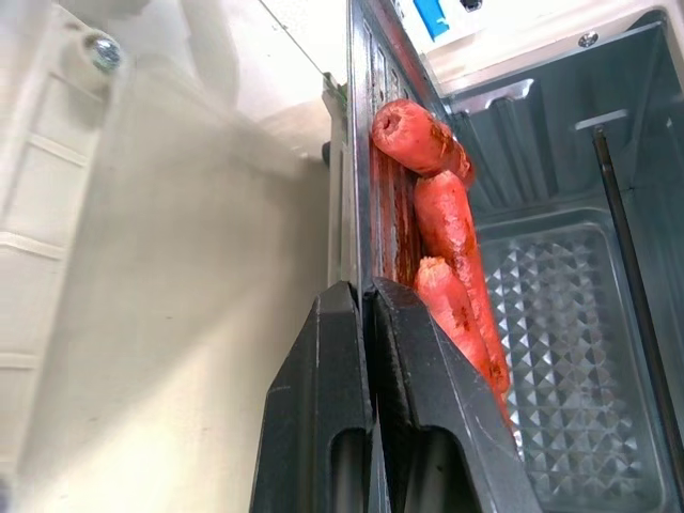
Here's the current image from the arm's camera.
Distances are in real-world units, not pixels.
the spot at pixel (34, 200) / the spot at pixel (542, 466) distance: 27.9 cm
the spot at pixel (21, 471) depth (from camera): 11.5 cm
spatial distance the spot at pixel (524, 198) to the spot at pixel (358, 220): 23.9 cm
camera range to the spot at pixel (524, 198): 30.2 cm
